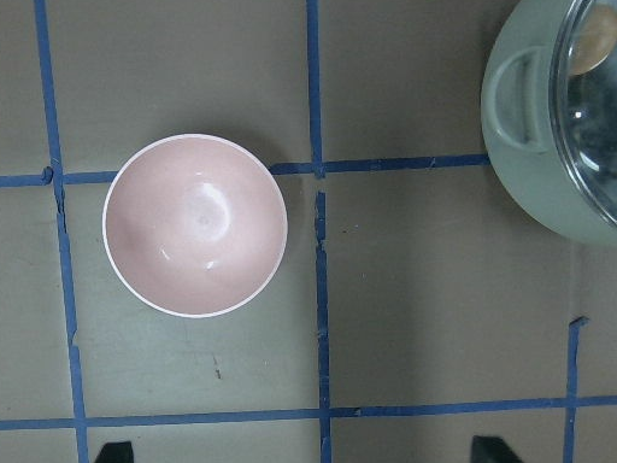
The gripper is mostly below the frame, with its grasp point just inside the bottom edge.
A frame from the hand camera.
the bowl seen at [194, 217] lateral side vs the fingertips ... left
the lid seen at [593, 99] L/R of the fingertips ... right
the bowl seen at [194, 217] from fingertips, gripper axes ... left 2.7 inches, then up 2.1 inches, then forward 14.1 inches
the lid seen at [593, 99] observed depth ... 17.8 inches
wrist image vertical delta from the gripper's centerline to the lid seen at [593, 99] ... up 6.0 inches
